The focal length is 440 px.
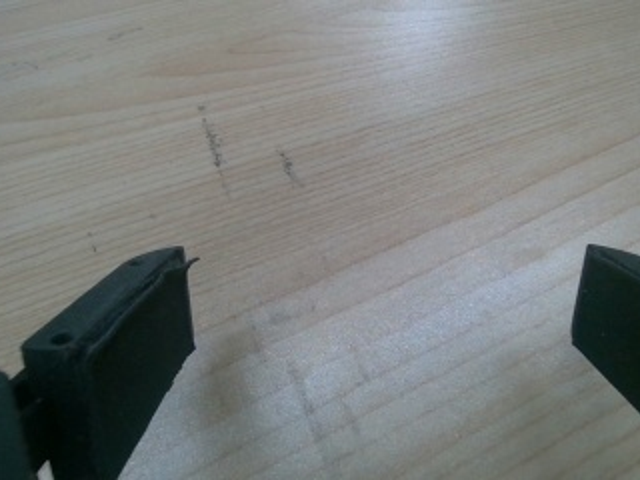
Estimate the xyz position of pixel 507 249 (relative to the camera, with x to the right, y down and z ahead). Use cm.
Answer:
(5.6, 0.3, 12.7)

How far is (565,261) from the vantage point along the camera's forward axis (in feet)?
0.409

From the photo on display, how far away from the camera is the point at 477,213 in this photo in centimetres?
13.3

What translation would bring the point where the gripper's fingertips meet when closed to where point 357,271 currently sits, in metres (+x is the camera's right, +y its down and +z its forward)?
(-0.003, 0.001, 0.012)

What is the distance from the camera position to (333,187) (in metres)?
0.140

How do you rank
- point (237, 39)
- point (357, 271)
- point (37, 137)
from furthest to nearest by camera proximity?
point (237, 39) > point (37, 137) > point (357, 271)

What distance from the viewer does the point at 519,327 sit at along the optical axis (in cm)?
11.5

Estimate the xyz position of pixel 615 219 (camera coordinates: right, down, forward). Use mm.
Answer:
(92, -7, 131)

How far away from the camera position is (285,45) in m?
0.173

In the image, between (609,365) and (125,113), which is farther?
(125,113)

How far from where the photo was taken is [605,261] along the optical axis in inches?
3.15

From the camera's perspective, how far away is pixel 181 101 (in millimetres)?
159

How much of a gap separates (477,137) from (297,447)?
113mm

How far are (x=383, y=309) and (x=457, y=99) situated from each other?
8.6cm

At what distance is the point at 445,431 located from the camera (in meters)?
0.104

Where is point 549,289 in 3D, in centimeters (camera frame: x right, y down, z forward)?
(6.5, 1.4, 12.0)

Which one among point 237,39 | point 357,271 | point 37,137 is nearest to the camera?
point 357,271

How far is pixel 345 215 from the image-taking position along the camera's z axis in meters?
0.134

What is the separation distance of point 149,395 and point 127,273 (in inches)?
0.86

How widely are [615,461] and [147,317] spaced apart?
10.9 centimetres

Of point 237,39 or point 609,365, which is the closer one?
point 609,365

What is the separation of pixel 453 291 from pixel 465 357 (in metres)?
0.019

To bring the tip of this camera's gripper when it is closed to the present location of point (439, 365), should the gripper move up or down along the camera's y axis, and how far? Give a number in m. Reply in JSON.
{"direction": "down", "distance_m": 0.025}

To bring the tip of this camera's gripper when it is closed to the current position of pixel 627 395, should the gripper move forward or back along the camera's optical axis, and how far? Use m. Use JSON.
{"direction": "back", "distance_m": 0.035}

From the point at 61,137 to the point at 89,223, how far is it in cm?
4.0

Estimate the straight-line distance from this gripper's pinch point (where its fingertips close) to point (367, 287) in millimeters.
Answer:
11

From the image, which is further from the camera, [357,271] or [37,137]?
[37,137]
